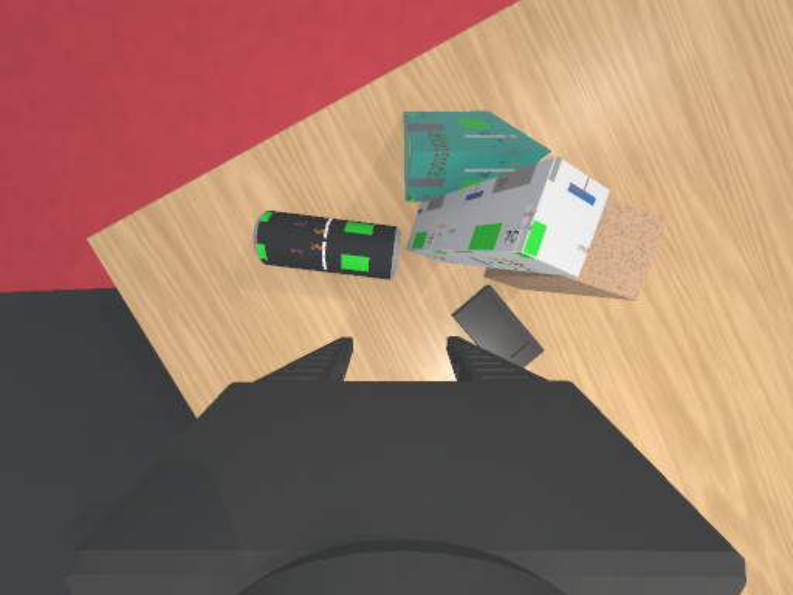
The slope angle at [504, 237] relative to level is 71°.
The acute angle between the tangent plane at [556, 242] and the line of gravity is 71°.
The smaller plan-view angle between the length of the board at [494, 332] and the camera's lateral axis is 49°.
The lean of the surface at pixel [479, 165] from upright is 0°.
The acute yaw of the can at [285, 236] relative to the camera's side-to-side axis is 7°.
